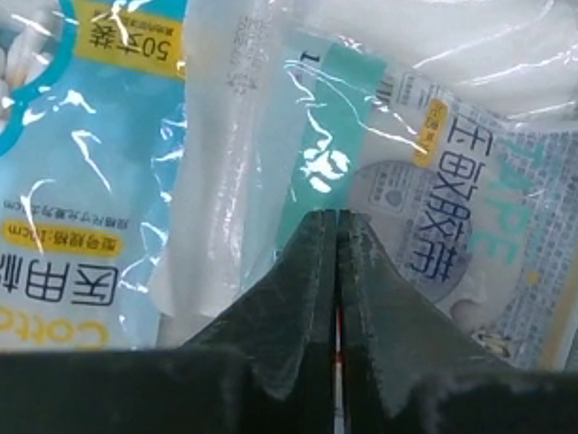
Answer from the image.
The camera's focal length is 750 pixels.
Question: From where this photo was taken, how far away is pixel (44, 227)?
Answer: 17.7 cm.

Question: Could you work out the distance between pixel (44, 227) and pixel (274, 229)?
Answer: 5.6 cm.

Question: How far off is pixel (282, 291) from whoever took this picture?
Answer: 10.2 cm.

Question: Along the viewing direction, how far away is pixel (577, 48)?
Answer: 14.9 cm.

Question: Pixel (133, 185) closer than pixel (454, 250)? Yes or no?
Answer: No.

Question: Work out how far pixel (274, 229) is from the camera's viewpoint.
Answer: 15.8 cm.

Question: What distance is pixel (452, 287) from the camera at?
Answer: 14.6 cm.

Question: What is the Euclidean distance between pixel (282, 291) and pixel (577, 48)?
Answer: 8.9 cm.

